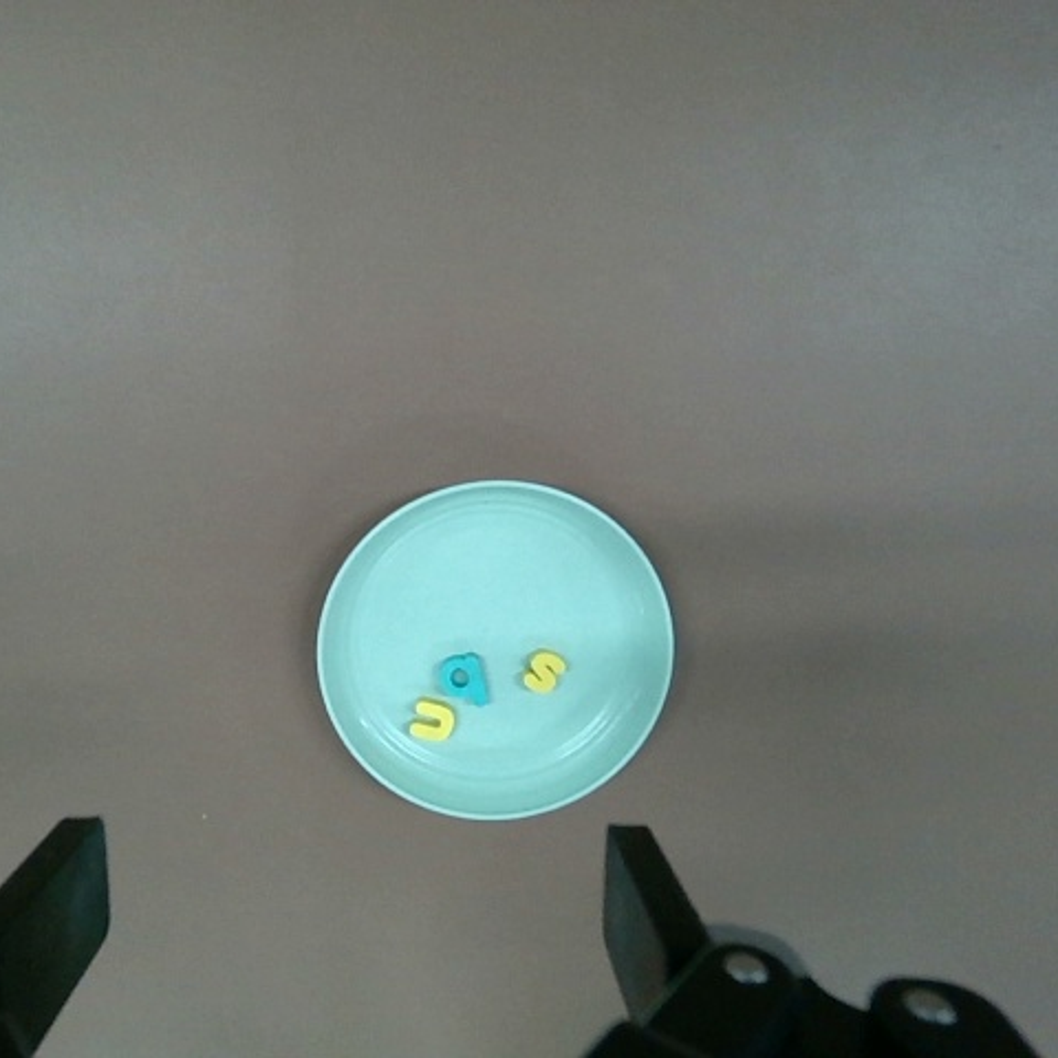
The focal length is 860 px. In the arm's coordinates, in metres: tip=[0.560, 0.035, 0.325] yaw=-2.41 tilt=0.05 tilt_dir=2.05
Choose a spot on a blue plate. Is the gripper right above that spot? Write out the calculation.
Blue plate: pixel (499, 571)
Spot straight below the gripper: (402, 544)
Offset right in the picture ≈ 0.055 m
Offset up in the picture ≈ -0.018 m
Picture right, in the arm's axes = (cos(yaw), sin(yaw)) = (cos(-2.41), sin(-2.41)) = (-0.744, -0.668)
Picture up, in the arm's axes = (-sin(yaw), cos(yaw)) = (0.668, -0.744)
Move = offset right · picture right + offset up · picture up = 0.055 · (-0.744, -0.668) + (-0.018) · (0.668, -0.744) = (-0.053, -0.023) m
Target = tip + move = (0.560, 0.035) + (-0.053, -0.023) = (0.507, 0.012) m
Distance to move = √((-0.053)² + (-0.023)²) = 0.058 m
Lined up (within 0.02 m)? 0.058 ≥ 0.02, so no
